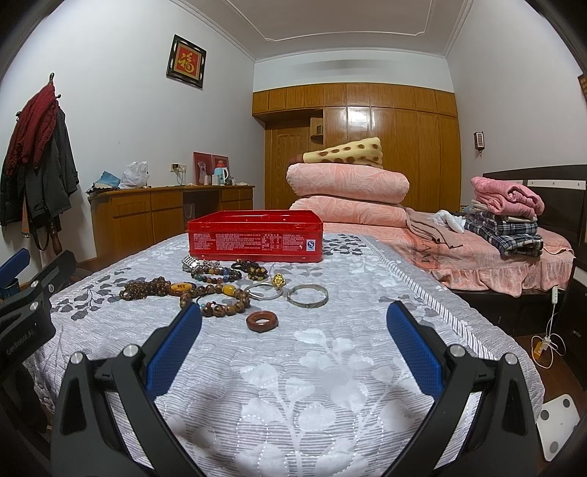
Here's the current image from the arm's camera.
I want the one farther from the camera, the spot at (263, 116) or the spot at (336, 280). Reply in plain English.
In this photo, of the spot at (263, 116) and the spot at (336, 280), the more distant one is the spot at (263, 116).

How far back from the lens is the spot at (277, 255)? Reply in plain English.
The picture puts the spot at (277, 255) at a depth of 15.1 inches.

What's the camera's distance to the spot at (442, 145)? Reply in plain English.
The spot at (442, 145) appears at a camera distance of 109.3 inches.

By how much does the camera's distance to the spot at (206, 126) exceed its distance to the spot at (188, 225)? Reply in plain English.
The extra depth of the spot at (206, 126) over the spot at (188, 225) is 87.5 inches.

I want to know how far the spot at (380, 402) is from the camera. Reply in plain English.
From the viewpoint of this photo, the spot at (380, 402) is 4.1 inches away.

